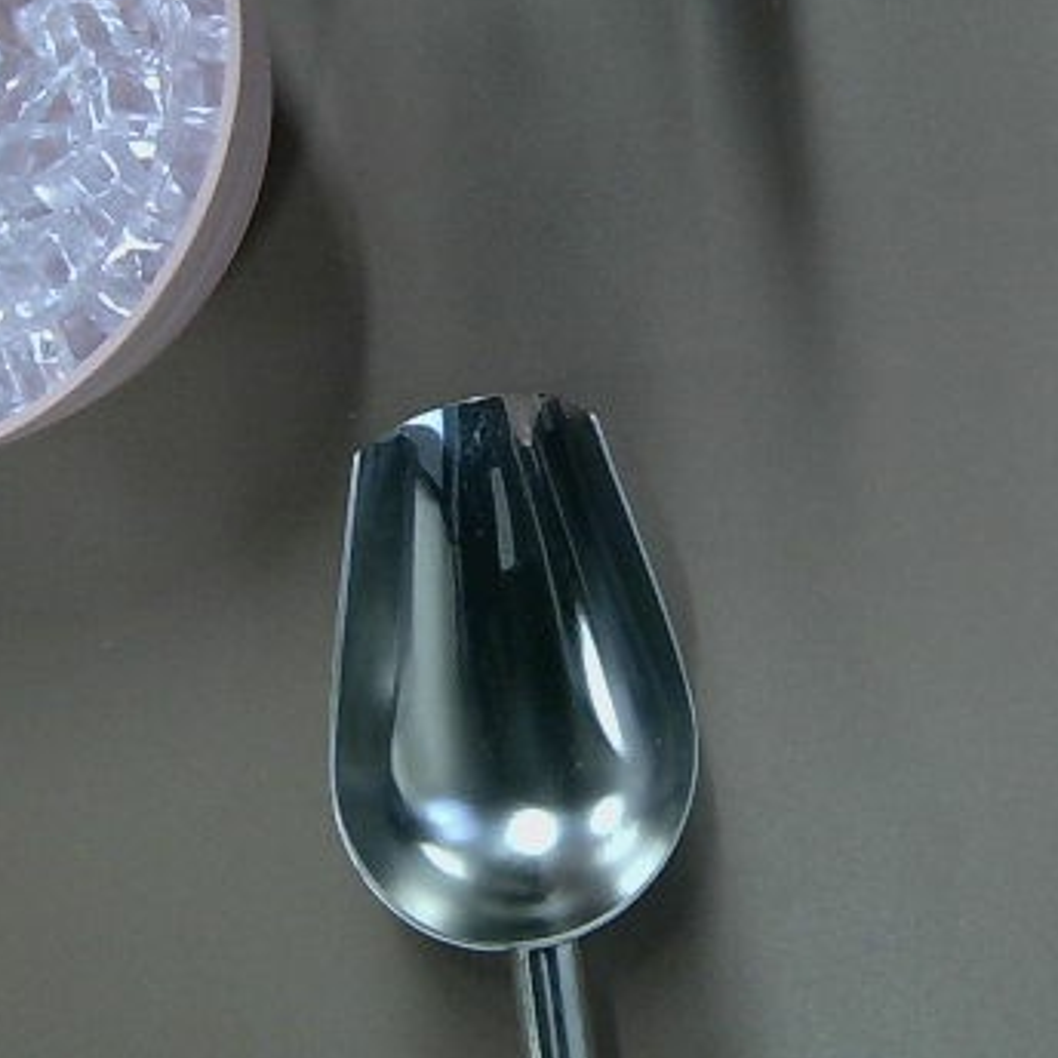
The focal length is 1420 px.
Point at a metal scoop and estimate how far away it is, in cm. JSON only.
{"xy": [512, 715], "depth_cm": 38.2}
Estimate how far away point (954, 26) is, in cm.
40.8
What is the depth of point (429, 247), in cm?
42.0
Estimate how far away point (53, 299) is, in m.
0.364
